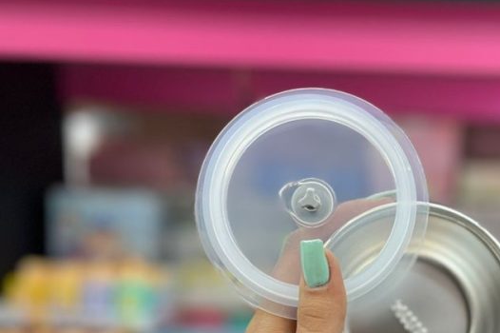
Prompt: How far should the jaws open to grab the translucent lid near column 305, row 192 in cm? Answer in a sentence.
Response: I'd put it at 11.5 centimeters.

